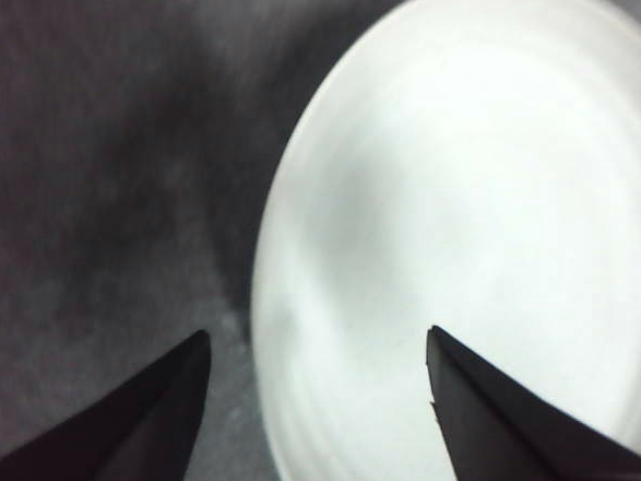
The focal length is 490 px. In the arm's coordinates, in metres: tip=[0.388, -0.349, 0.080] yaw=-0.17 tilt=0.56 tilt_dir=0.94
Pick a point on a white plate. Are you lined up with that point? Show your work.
White plate: pixel (466, 187)
Where the gripper would land: (296, 333)
Error right in the image: about 0.068 m
Error up in the image: about 0.051 m
Image right, in the arm's axes = (cos(yaw), sin(yaw)) = (cos(-0.17), sin(-0.17)) = (0.986, -0.169)
Image up, in the arm's axes = (-sin(yaw), cos(yaw)) = (0.169, 0.986)
Move = error right * image right + error up * image up = 0.068 * (0.986, -0.169) + 0.051 * (0.169, 0.986) = (0.076, 0.039) m
Target = tip + move = (0.388, -0.349) + (0.076, 0.039) = (0.464, -0.310) m
Length of the move = sqrt(0.076^2 + 0.039^2) = 0.085 m
Lined up (within 0.02 m)? 0.085 >= 0.02, so no
